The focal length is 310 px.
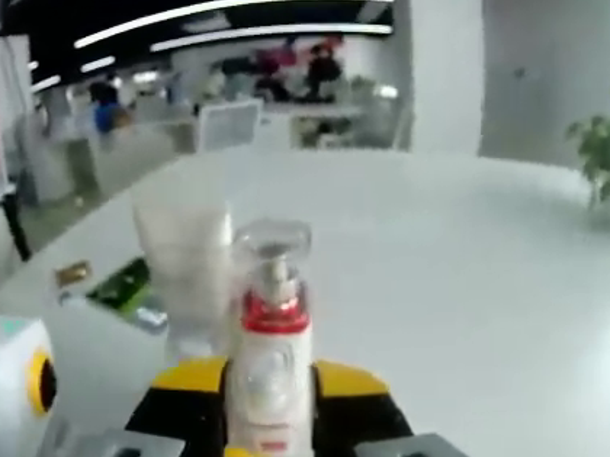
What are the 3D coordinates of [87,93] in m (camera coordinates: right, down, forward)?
(-2.721, -1.738, 2.943)

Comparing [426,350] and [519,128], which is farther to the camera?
[519,128]

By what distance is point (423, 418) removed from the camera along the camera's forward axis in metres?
0.21

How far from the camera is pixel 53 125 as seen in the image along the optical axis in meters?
2.42

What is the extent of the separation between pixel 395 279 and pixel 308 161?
606 millimetres

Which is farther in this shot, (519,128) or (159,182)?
(519,128)

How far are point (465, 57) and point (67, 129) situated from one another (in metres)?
4.00

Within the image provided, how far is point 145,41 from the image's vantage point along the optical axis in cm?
317.1

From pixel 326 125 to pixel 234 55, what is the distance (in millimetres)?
2055

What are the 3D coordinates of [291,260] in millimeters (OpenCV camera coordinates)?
(-7, 16, 151)

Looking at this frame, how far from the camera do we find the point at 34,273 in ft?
1.24

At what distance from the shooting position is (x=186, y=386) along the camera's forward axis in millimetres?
78

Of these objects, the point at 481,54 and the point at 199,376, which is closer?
the point at 199,376

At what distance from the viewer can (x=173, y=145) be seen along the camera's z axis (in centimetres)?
245.3

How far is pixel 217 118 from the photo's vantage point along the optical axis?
5.403ft

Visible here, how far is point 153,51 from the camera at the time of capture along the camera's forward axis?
325.7 centimetres

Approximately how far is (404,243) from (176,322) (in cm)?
38.8

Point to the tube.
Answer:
[183,248]

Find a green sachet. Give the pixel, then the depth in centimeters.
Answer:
[118, 282], 37.7 centimeters
